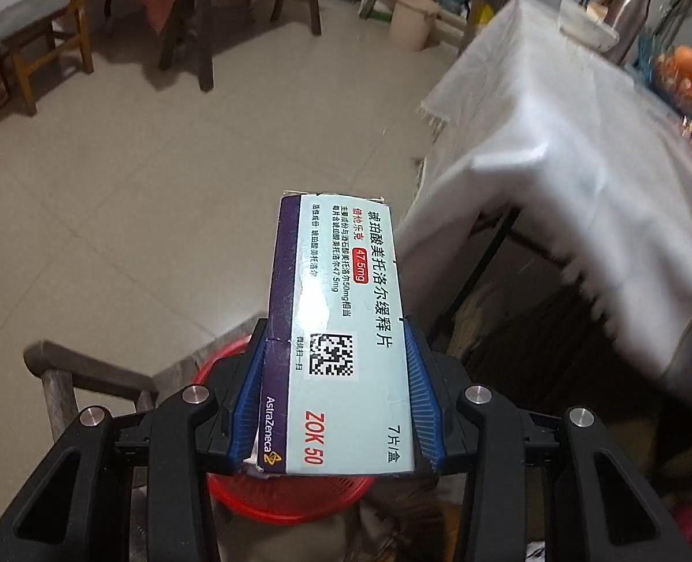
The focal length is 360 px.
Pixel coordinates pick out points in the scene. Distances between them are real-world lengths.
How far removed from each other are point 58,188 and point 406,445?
1221 mm

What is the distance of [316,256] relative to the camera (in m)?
0.13

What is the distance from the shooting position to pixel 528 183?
0.536 feet

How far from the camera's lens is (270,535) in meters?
0.59

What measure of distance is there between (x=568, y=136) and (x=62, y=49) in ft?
5.64

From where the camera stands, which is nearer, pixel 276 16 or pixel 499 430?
pixel 499 430

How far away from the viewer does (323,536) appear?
0.61 meters

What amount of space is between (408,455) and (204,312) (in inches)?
30.86

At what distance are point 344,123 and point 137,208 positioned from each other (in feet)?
2.59

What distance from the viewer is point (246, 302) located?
0.83 m

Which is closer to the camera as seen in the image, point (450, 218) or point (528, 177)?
point (528, 177)

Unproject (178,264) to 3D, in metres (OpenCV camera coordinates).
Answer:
(-0.422, -0.034, 0.829)

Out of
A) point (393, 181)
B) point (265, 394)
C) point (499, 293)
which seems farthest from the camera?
point (393, 181)

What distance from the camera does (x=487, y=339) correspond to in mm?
576

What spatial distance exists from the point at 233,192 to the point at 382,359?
3.172ft

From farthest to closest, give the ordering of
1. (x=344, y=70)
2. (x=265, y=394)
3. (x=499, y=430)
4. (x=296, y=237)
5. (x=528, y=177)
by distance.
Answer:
(x=344, y=70)
(x=528, y=177)
(x=296, y=237)
(x=265, y=394)
(x=499, y=430)

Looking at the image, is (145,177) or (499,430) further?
(145,177)

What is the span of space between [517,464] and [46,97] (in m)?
1.79

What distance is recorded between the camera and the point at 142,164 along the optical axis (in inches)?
37.05

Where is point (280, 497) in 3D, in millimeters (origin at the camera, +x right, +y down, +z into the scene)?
(-68, 237, 331)

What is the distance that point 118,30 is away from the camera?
127.0 centimetres

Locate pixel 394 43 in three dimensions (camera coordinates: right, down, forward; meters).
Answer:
(0.285, -1.336, 1.683)

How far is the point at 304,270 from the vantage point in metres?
0.12
